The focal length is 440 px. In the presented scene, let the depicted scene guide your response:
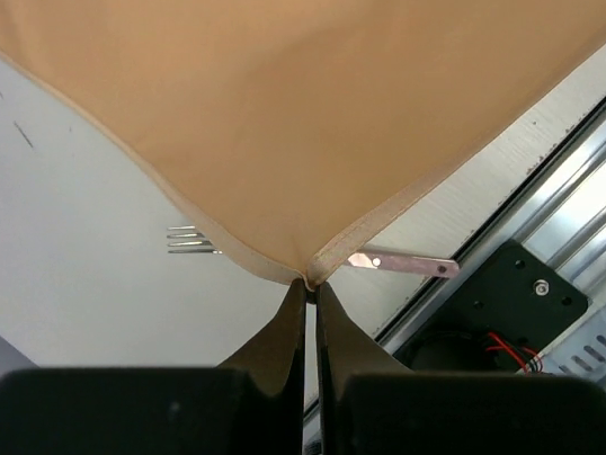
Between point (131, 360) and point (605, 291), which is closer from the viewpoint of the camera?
point (605, 291)

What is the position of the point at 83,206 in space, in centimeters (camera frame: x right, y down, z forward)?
(-18.2, -1.7, 37.3)

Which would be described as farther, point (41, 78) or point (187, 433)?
point (41, 78)

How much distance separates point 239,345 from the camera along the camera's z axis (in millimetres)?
372

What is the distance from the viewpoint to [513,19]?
248 millimetres

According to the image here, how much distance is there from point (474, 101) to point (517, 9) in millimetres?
54

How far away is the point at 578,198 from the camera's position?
276 millimetres

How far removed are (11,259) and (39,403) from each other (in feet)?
1.473

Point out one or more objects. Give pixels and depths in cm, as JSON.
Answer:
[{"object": "slim pale pink fork", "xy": [403, 262], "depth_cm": 30.9}]

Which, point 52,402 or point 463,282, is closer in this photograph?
point 52,402

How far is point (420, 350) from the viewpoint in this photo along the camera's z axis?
29.5 centimetres

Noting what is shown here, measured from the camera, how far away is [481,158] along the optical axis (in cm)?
28.5

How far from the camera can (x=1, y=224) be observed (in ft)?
1.312

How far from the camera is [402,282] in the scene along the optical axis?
321 millimetres

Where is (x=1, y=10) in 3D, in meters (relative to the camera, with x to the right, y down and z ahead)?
(-0.216, -0.155, 0.325)

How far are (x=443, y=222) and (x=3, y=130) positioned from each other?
14.12 inches

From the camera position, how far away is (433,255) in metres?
0.310

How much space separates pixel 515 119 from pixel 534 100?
0.015 m
